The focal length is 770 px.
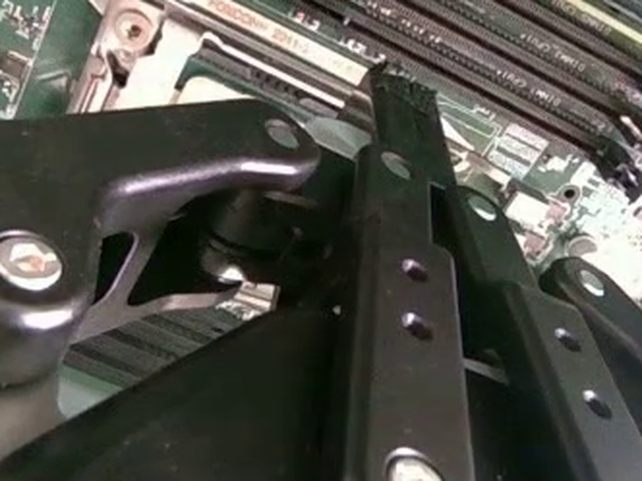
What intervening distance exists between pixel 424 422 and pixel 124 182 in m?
0.04

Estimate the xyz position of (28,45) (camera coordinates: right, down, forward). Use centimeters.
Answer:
(-6.9, -4.6, 17.7)

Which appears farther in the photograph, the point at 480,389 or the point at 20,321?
the point at 480,389

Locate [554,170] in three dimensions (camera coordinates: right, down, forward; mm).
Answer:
(59, -18, 191)

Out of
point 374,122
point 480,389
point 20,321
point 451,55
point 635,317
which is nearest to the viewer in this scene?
point 20,321

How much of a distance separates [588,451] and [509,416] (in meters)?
0.01

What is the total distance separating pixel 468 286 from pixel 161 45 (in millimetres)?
95

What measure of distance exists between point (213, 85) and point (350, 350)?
106 mm

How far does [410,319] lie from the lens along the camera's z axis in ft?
0.29

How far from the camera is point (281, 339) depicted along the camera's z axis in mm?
87

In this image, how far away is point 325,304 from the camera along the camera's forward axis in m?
0.10

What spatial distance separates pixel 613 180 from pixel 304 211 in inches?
3.75

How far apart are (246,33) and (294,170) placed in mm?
72

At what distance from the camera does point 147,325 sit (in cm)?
21.6

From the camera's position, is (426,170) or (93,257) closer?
(93,257)

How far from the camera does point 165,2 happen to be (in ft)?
0.55

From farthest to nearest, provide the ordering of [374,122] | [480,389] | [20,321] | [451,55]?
1. [451,55]
2. [374,122]
3. [480,389]
4. [20,321]

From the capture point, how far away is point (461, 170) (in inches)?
7.49

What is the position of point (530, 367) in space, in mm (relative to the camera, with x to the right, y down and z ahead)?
(24, 15, 90)

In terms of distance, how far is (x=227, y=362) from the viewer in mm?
80

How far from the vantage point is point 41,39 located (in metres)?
0.18

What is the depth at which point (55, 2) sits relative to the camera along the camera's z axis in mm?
171

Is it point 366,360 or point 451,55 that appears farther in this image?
point 451,55
